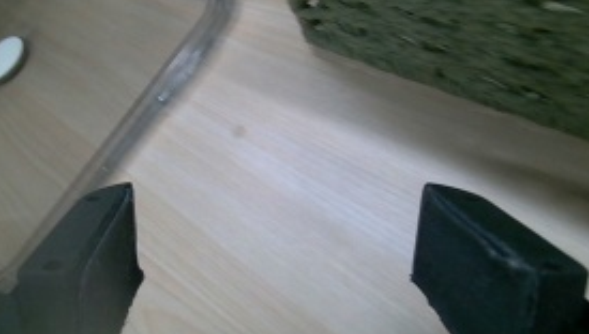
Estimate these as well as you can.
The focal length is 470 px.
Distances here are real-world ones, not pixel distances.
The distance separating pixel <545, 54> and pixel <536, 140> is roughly 1.3 inches.
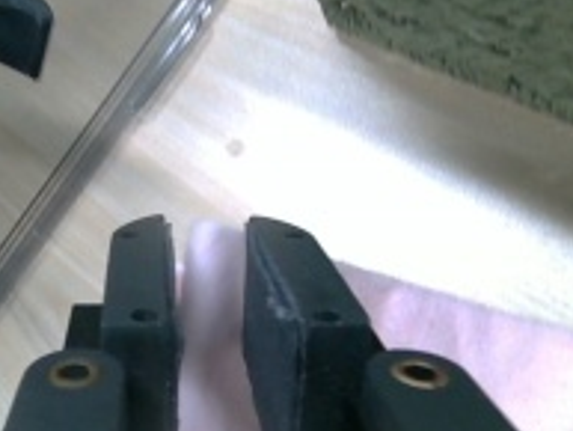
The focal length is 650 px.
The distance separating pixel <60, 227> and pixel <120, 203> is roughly 1.1 inches.
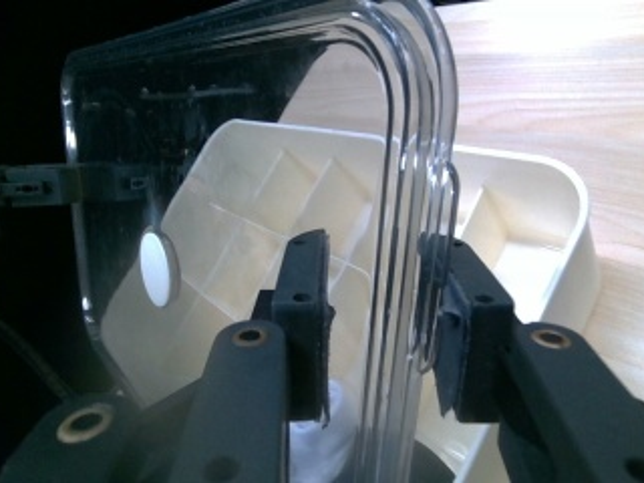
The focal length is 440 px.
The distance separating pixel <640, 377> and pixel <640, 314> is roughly 1.1 inches.
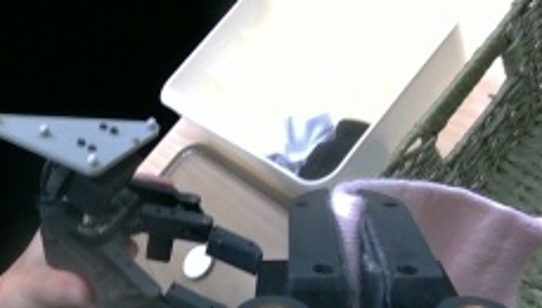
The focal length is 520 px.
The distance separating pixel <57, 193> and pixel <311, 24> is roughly 14.7 inches.
